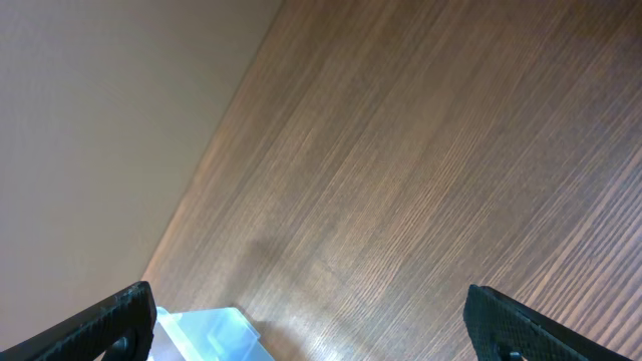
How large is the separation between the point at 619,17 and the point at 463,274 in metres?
0.303

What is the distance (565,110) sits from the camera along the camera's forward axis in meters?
0.334

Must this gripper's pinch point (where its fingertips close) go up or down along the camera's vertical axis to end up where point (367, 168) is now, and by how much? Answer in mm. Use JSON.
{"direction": "up", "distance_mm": 48}

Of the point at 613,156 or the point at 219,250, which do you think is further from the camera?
the point at 219,250

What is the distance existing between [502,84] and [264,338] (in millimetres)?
453

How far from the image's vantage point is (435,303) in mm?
366

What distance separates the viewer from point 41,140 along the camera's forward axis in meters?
0.416

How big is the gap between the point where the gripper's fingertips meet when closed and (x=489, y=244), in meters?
0.317

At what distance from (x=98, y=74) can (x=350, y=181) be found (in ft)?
1.182

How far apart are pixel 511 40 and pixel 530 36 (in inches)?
0.73

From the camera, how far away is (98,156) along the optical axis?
0.471 metres

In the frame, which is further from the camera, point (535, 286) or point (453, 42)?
point (453, 42)

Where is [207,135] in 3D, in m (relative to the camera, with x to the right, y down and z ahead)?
(-0.196, -0.077, 0.575)

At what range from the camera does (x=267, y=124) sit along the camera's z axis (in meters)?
0.524

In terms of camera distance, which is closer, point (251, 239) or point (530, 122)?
point (530, 122)

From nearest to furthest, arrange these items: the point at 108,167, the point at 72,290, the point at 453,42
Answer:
the point at 453,42 < the point at 108,167 < the point at 72,290

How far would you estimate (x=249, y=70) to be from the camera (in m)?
0.562

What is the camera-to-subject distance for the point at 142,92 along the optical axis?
0.470m

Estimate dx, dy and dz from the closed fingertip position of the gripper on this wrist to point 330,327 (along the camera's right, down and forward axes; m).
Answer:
(0.016, 0.158, 0.327)

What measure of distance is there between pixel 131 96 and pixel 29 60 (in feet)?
0.371

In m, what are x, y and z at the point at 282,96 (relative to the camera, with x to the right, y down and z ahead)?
(-0.057, -0.131, 0.518)

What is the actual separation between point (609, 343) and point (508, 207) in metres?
0.144

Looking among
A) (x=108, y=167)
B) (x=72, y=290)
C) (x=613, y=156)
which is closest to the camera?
(x=613, y=156)

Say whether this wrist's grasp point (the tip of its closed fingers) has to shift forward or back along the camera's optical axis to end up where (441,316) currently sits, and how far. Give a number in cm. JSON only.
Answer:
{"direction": "forward", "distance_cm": 26.6}

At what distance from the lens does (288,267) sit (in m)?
0.465

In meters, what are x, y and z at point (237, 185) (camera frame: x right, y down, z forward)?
(-0.133, 0.010, 0.536)

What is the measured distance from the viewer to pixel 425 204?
0.387m
